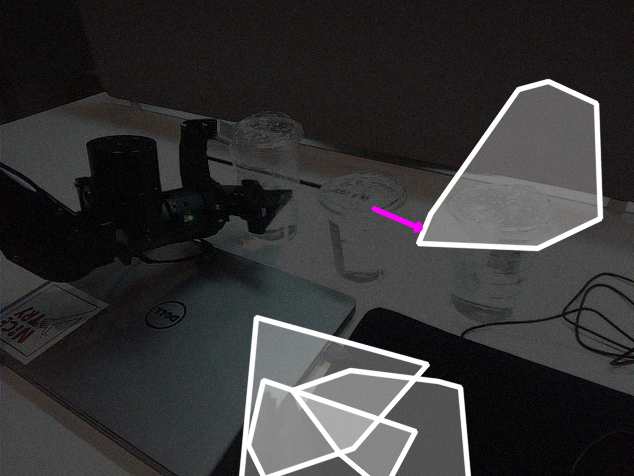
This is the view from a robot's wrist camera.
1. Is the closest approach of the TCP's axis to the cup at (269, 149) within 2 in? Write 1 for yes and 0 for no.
0
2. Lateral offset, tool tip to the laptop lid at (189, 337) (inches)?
Left: 4.9 in
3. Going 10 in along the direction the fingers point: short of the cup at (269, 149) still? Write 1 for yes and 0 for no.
1
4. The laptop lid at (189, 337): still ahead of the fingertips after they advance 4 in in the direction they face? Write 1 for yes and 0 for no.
1
